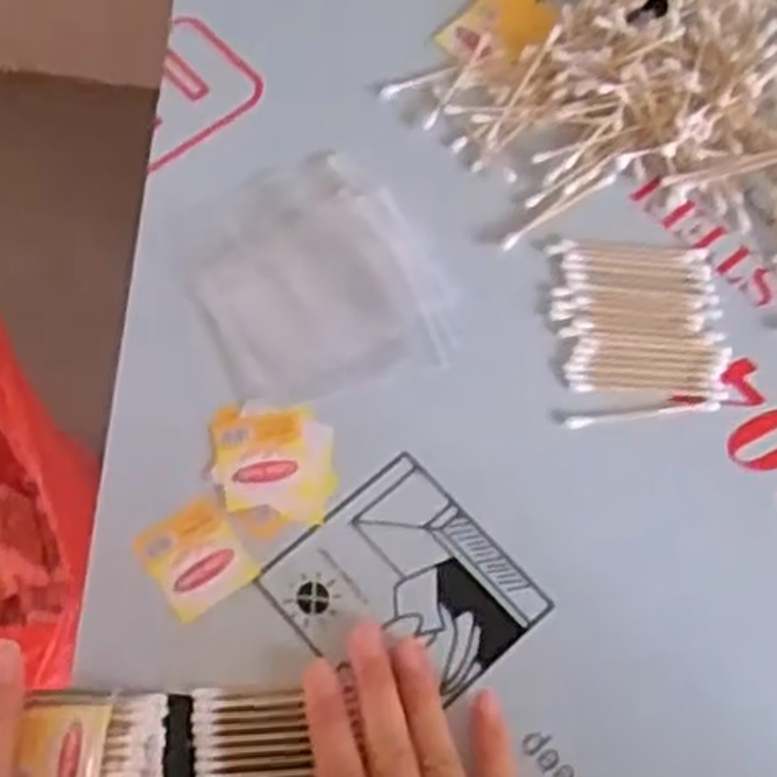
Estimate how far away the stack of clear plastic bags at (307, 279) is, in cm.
52.9
